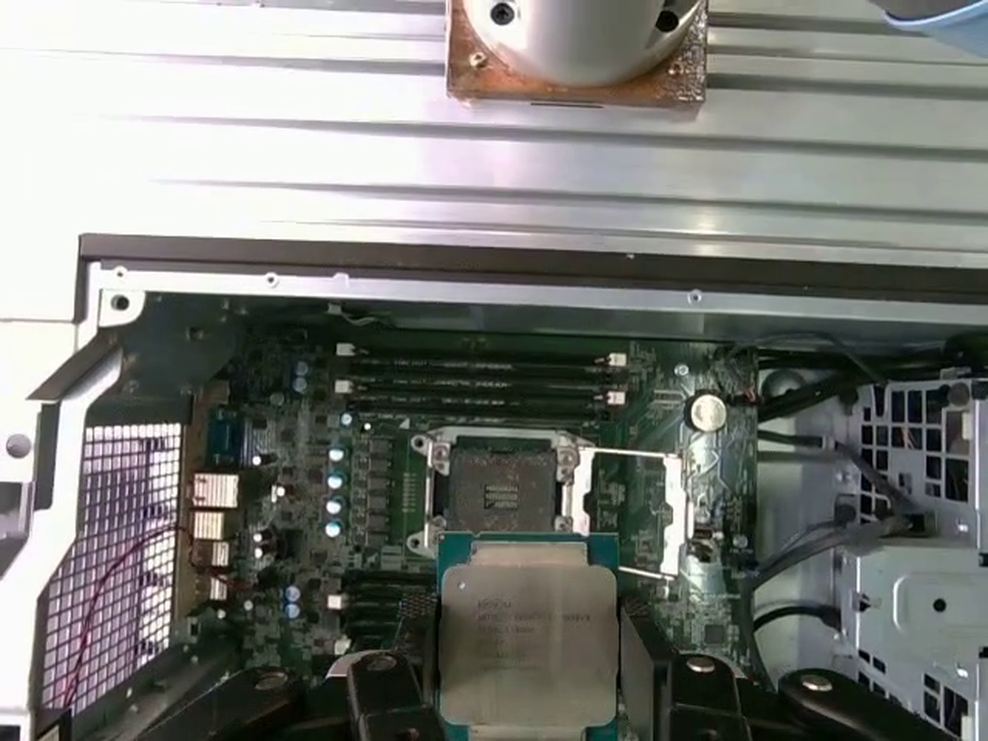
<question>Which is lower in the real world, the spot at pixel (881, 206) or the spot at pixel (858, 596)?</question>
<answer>spot at pixel (881, 206)</answer>
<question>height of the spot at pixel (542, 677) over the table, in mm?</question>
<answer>211</answer>
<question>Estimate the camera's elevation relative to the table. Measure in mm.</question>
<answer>363</answer>
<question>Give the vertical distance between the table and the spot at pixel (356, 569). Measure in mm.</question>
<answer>17</answer>
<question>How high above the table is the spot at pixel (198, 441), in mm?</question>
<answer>39</answer>
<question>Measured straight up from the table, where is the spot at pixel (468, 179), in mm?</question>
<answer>0</answer>
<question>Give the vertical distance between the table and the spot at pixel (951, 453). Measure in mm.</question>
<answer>81</answer>
